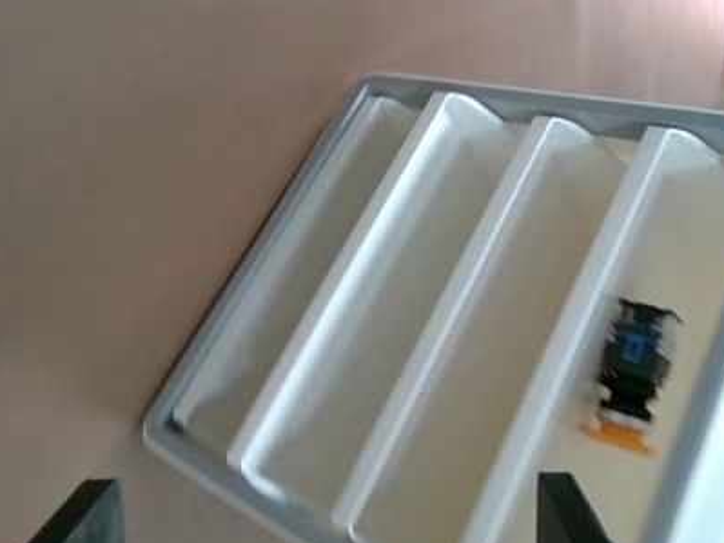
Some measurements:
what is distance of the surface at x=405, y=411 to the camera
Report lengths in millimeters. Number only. 352
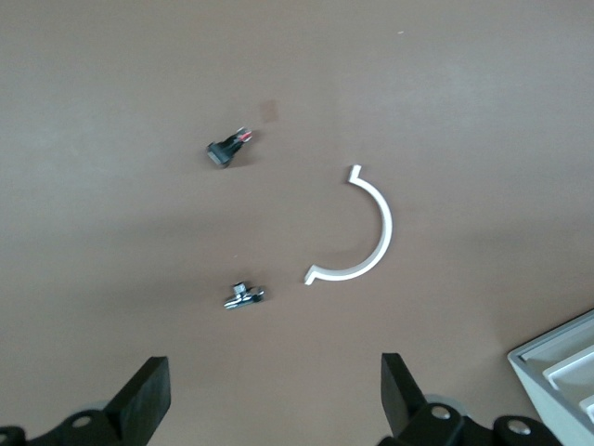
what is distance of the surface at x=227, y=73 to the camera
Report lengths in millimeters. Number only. 504
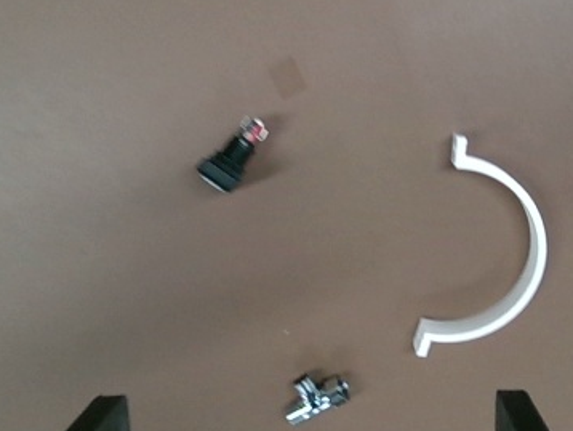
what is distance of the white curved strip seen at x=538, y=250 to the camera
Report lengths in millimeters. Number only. 498
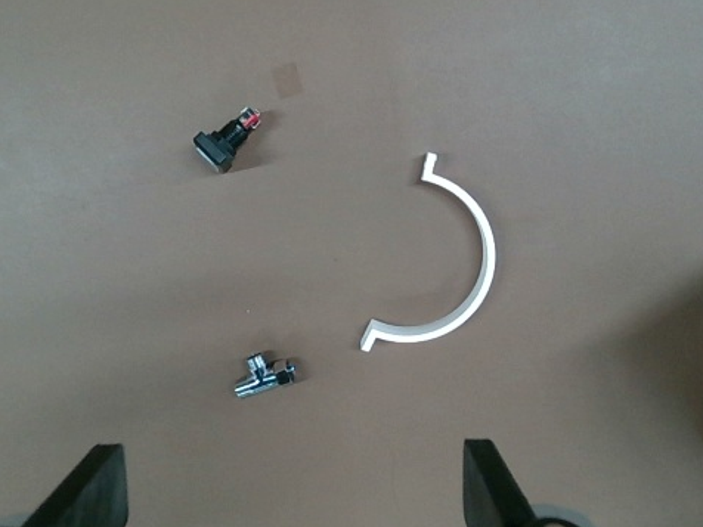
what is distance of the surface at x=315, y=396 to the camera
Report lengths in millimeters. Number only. 565
